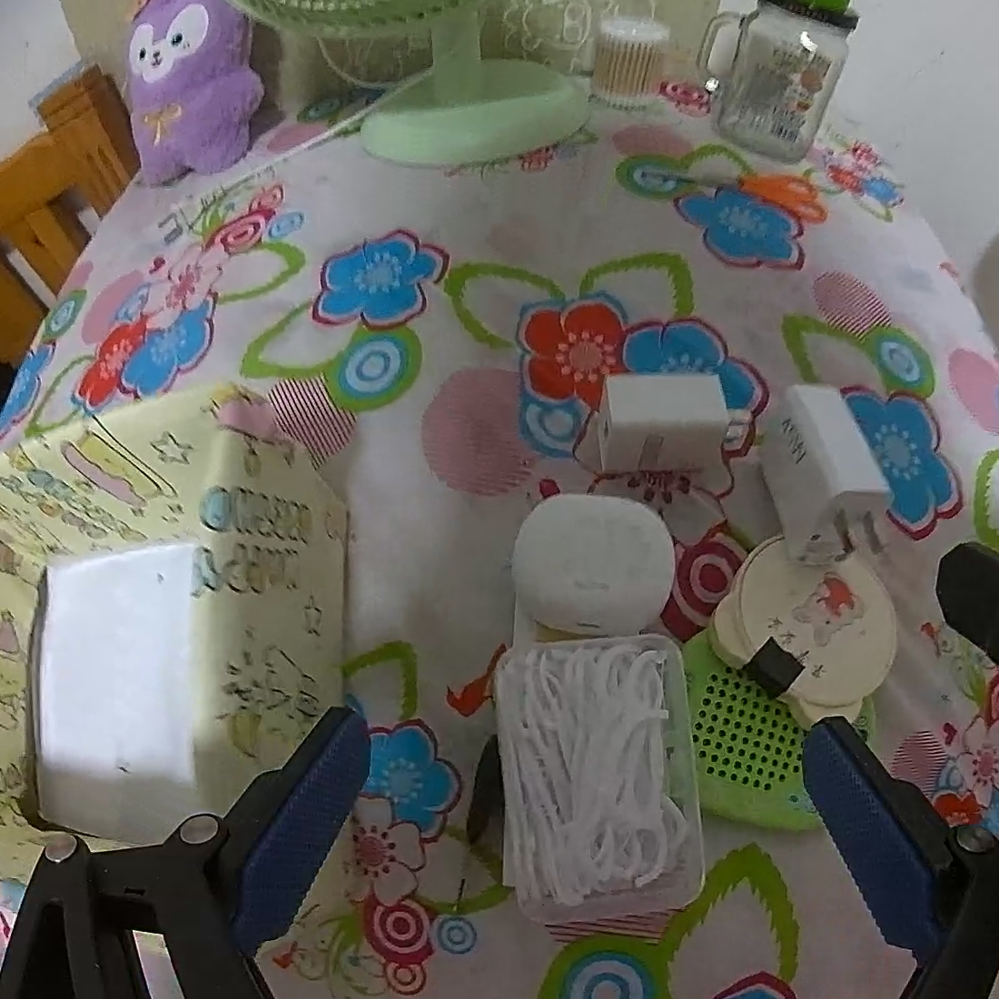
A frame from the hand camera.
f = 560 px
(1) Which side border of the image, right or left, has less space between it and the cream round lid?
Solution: Right.
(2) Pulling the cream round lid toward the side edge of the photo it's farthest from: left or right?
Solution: Left.
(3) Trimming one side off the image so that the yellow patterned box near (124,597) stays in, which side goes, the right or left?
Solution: Right.
